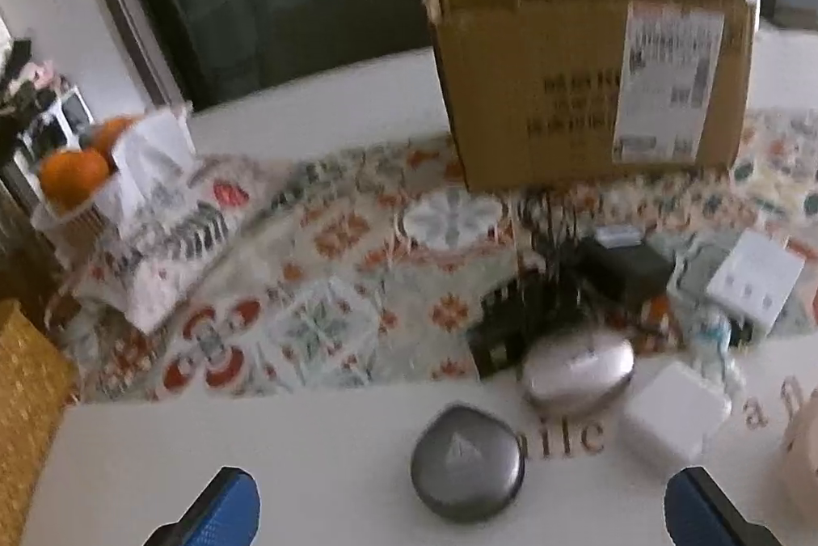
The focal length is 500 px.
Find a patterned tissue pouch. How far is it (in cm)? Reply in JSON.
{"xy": [145, 268], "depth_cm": 34.4}
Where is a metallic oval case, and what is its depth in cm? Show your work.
Position in the image: (572, 370)
Endpoints: (521, 385), (634, 359)
Size in pixels = sqrt((634 - 521)**2 + (385 - 359)**2) = 116 px
True size ~ 6.1 cm
Distance from the camera = focal length * true size / size in pixels = 500 * 6.1 / 116 = 26.3 cm
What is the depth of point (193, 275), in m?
0.378
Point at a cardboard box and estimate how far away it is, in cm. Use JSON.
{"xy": [537, 46], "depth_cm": 28.8}
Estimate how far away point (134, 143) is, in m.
0.339
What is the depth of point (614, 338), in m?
0.255
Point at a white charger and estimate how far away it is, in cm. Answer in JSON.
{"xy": [671, 418], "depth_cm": 21.7}
